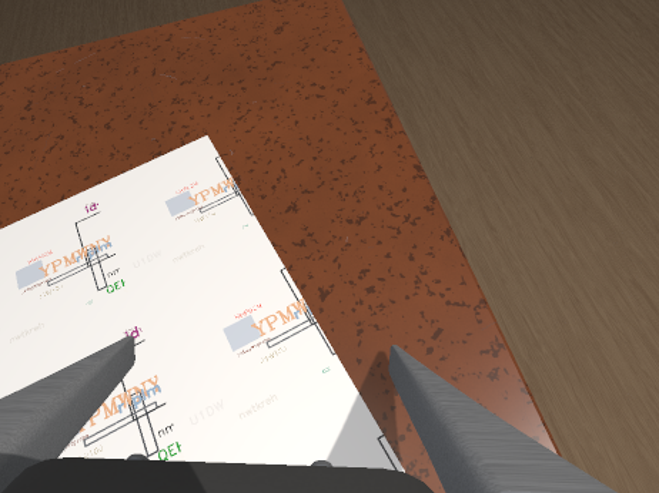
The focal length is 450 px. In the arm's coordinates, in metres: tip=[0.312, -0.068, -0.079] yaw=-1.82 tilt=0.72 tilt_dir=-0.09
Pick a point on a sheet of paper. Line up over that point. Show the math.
Sheet of paper: pixel (82, 295)
Where the gripper would land if lowered vertically: (266, 361)
Gap right in the image ≈ -0.091 m
Gap up in the image ≈ 0.033 m
Image right, in the arm's axes = (cos(yaw), sin(yaw)) = (cos(-1.82), sin(-1.82)) = (-0.247, -0.969)
Image up, in the arm's axes = (-sin(yaw), cos(yaw)) = (0.969, -0.247)
Move = gap right × image right + gap up × image up = -0.091 × (-0.247, -0.969) + 0.033 × (0.969, -0.247) = (0.054, 0.080) m
Goal = tip + move = (0.312, -0.068) + (0.054, 0.080) = (0.366, 0.012) m
Distance to move = √(0.054² + 0.080²) = 0.097 m
Lined up already (within 0.02 m)? 0.097 ≥ 0.02, so no
